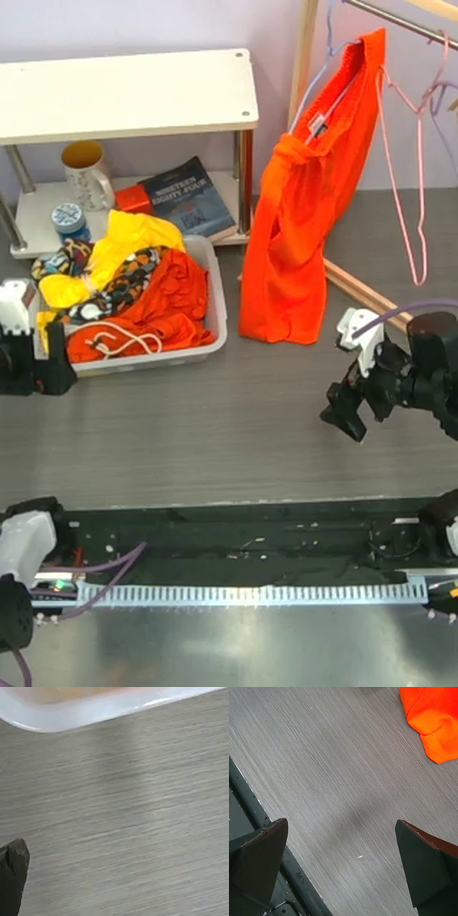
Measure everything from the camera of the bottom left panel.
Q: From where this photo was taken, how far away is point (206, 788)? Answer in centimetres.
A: 33.3 cm
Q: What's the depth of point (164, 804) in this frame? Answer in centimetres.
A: 33.4 cm
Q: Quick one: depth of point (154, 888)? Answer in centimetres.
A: 34.6 cm
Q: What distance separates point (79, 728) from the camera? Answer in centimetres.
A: 32.1 cm
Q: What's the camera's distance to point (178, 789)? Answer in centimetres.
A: 33.2 cm
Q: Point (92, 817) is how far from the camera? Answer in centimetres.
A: 33.3 cm
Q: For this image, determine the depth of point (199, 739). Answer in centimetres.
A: 32.6 cm
